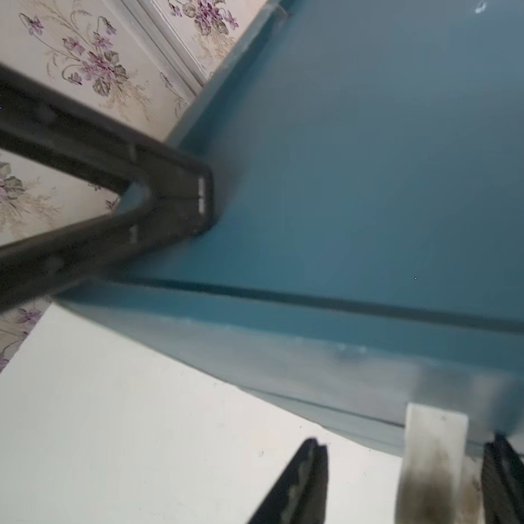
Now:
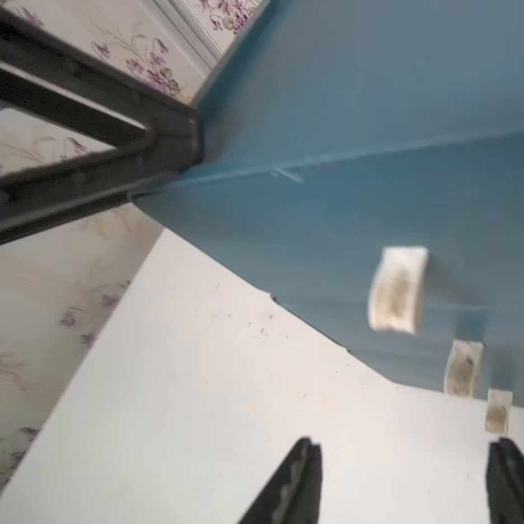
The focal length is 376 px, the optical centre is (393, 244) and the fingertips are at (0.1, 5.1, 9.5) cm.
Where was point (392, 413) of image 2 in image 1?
[361, 476]
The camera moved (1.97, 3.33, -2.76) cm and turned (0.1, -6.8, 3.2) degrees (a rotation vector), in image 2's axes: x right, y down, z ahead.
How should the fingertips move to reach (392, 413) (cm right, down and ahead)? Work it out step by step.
In image 1: (361, 476)
Lens distortion: small
Without the rotation = (361, 476) rotated by (-0.1, 6.8, -3.2) degrees = (419, 477)
Parallax in y = 477 - 413 = 64 px
Pixels from centre = 477 - 244 = 233 px
Depth = (focal length · move down - pixels from centre · move ahead) / parallax = (376 · 3.33 - 233 · (-2.76)) / 64 = (1252.08 - (-643.08)) / 64 = 1895.16 / 64 = 29.6 cm
Right of the camera ≈ -0.1 cm
Down from the camera ≈ 12.3 cm
From the fingertips = (right, down, depth) - fingertips = (-0.1, 12.3, 29.6) - (0.1, 5.1, 9.5) = (-0.2, 7.2, 20.1) cm
Would the fingertips close on that exact spot? no
